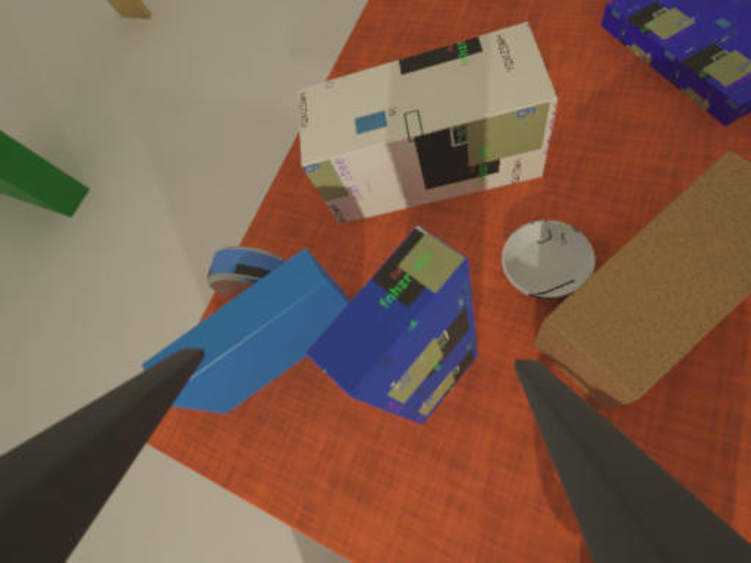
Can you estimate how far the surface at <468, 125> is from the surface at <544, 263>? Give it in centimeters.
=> 14.9 centimetres.
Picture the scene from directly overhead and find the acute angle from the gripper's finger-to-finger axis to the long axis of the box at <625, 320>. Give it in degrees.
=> 42 degrees.
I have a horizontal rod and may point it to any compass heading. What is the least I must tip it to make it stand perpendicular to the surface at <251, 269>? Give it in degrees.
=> 62 degrees.
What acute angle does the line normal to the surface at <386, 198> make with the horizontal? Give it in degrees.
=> 0 degrees.
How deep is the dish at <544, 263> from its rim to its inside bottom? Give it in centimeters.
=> 1.4 centimetres.
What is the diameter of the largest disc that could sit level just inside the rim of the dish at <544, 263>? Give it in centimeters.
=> 7.6 centimetres.
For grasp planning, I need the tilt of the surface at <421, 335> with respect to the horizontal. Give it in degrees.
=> 90 degrees.
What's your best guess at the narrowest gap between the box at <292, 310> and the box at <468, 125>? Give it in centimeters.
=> 7.9 centimetres.
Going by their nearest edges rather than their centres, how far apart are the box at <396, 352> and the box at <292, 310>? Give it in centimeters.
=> 8.4 centimetres.
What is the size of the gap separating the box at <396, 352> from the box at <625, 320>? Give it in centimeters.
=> 5.1 centimetres.
